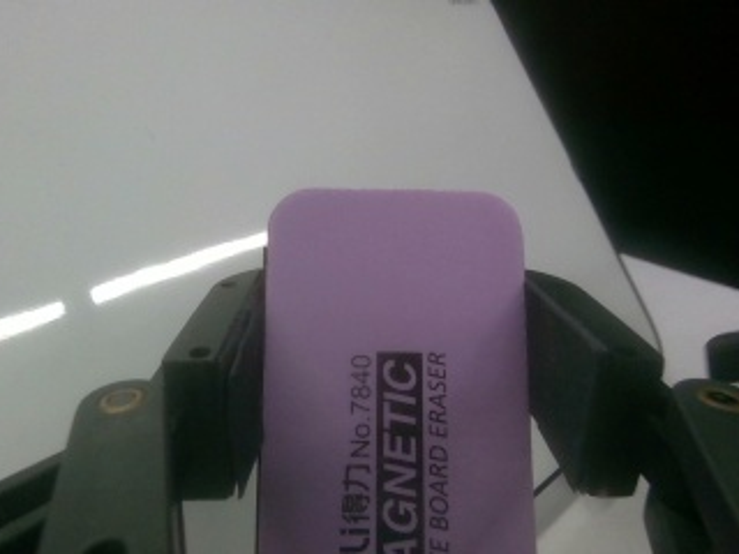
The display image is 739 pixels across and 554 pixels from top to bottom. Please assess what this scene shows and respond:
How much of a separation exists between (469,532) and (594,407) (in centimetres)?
3.1

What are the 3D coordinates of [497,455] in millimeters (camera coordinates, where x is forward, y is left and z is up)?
(90, -23, -32)

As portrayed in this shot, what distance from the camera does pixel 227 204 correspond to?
0.20 metres

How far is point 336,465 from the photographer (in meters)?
0.09

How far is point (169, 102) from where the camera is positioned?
0.662 ft

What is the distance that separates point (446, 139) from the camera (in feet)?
0.94

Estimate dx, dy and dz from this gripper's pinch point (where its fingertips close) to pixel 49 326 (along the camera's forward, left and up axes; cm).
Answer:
(4.2, 10.7, -0.9)

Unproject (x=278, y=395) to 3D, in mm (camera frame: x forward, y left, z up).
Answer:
(90, 17, -22)

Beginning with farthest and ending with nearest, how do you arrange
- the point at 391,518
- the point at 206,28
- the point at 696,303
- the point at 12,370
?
the point at 696,303 → the point at 206,28 → the point at 12,370 → the point at 391,518

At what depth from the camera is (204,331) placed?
0.08 metres

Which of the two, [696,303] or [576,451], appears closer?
[576,451]

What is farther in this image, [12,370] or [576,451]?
[12,370]

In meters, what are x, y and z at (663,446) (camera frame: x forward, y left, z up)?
(0.070, -0.040, -0.023)

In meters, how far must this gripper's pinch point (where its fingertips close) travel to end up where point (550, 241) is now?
0.22

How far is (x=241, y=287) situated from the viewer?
0.10 meters

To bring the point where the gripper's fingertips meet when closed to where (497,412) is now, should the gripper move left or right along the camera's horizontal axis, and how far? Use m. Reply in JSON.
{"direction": "right", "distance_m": 0.020}

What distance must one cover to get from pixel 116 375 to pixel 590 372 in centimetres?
14.7

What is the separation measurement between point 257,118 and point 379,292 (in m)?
0.16

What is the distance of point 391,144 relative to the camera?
0.26 m

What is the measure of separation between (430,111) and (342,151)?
2.81 inches

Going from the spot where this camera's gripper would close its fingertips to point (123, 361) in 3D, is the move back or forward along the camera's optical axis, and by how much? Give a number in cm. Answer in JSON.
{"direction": "forward", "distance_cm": 5.1}

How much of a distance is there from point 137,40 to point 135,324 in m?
0.12

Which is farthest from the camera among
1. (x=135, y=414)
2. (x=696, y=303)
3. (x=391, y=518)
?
(x=696, y=303)

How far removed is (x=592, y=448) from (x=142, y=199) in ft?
0.56

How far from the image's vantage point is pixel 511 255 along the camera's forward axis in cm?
9.9

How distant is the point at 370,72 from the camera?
270 mm

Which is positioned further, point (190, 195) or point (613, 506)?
point (613, 506)
